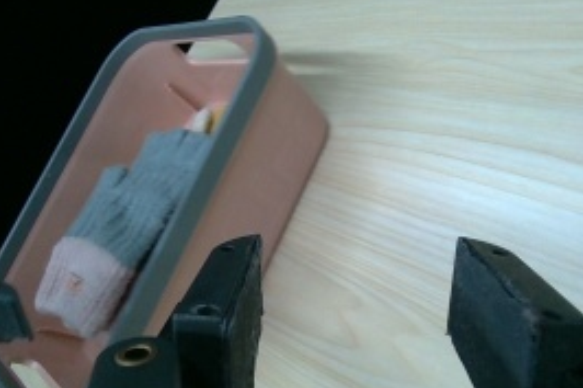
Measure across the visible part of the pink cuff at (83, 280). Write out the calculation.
Physical size ≈ 5.3 cm
Opposite edges: (63, 321), (100, 248)
Apparent size = √((100 - 63)² + (321 - 248)²) = 82 px
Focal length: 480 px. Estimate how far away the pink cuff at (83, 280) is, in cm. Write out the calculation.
Depth = focal length × physical size / apparent size = 480 × 5.3 / 82 = 31.0 cm
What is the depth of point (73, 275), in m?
0.306
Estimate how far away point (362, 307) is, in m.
0.273
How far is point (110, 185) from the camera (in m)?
0.345
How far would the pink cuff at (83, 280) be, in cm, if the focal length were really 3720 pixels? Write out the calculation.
Depth = focal length × physical size / apparent size = 3720 × 5.3 / 82 = 240.4 cm
